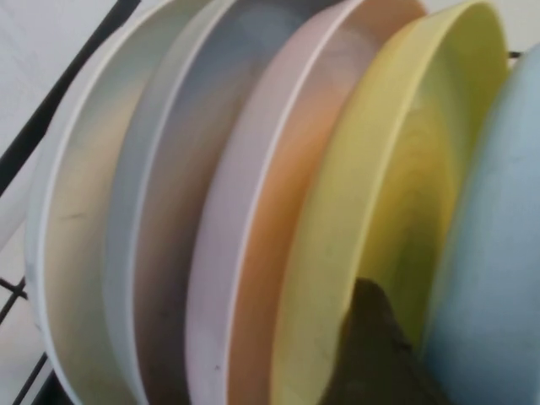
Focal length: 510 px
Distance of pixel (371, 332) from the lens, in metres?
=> 0.086
